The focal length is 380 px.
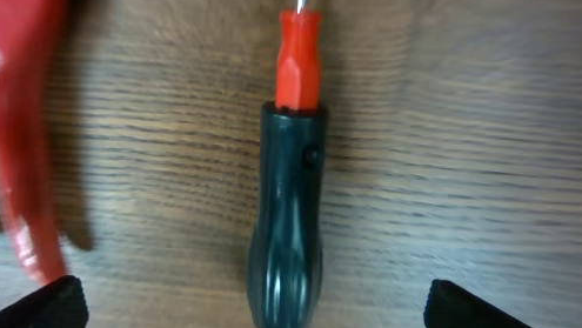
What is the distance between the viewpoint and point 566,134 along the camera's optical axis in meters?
0.118

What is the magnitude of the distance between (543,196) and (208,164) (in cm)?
10.5

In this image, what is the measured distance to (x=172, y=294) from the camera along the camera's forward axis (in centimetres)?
13.6

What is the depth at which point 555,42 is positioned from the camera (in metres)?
0.107

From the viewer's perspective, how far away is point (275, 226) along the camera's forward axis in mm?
105

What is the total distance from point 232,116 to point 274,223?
3.3 cm

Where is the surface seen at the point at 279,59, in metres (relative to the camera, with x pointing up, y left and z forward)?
(0.026, 0.003, 0.096)

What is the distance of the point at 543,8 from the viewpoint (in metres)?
0.104

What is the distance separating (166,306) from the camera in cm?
13.8

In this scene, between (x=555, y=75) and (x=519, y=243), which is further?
(x=519, y=243)

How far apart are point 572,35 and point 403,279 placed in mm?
87

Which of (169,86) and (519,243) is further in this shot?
(519,243)

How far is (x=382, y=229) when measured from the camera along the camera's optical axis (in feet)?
0.421

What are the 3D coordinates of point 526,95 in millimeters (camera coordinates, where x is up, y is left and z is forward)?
(19, -66, 113)

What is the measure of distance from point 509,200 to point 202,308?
11.0cm

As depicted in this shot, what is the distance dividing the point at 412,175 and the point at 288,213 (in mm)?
43

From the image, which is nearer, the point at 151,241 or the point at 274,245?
the point at 274,245

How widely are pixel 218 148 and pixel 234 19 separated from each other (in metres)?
0.038

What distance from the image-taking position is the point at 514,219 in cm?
12.8

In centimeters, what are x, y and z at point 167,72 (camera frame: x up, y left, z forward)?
(2.6, 3.5, 10.5)

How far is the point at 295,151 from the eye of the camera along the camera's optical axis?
3.82 inches
